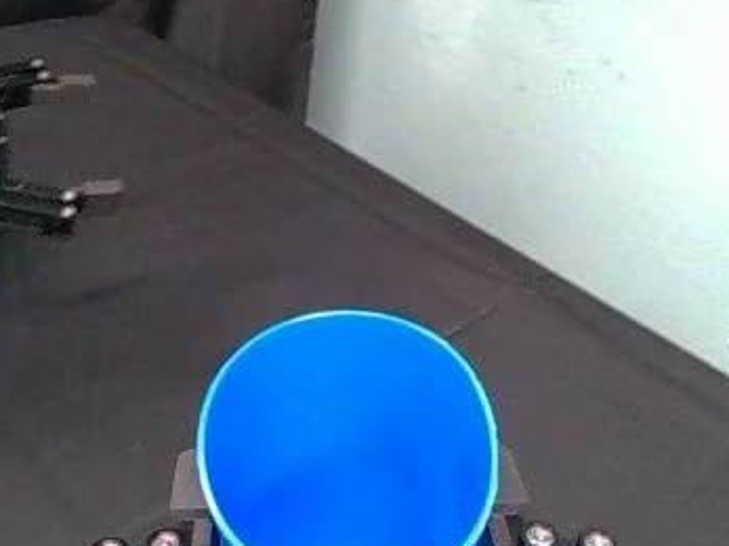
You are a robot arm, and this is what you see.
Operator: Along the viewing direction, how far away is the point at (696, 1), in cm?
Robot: 70.0 centimetres.
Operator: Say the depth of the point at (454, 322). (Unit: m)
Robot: 0.514 metres.
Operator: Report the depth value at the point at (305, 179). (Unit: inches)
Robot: 24.9 inches.
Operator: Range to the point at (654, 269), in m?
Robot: 0.816 metres.
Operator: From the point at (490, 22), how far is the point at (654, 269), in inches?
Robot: 11.7 inches.
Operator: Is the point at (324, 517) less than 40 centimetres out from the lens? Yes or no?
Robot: Yes.
